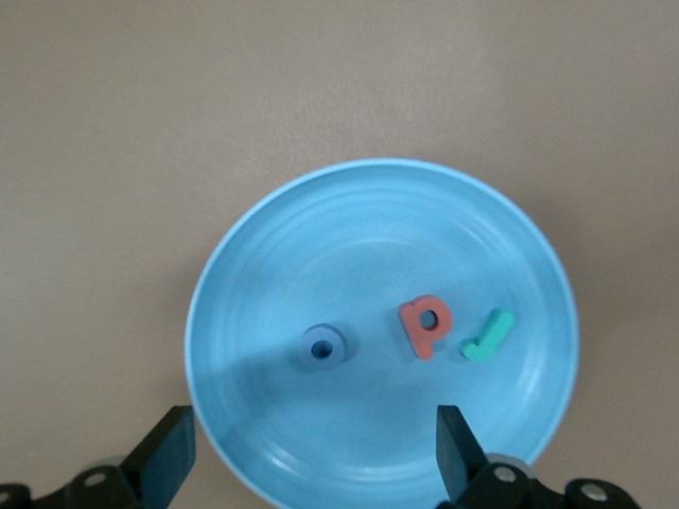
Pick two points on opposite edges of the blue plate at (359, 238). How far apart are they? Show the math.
Physical span: about 19.4 cm
Edge pixels: (187, 334), (577, 334)
Span in the image = 577 - 187 = 390 px
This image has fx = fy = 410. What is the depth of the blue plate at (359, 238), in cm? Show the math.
Depth = focal length * physical span / span in the image = 410 * 19.4 / 390 = 20.4 cm
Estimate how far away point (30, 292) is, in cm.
22.5
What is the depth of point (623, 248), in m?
0.226
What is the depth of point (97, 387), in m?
0.234
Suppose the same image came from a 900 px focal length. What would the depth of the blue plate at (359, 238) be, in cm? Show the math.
Depth = focal length * physical span / span in the image = 900 * 19.4 / 390 = 44.8 cm
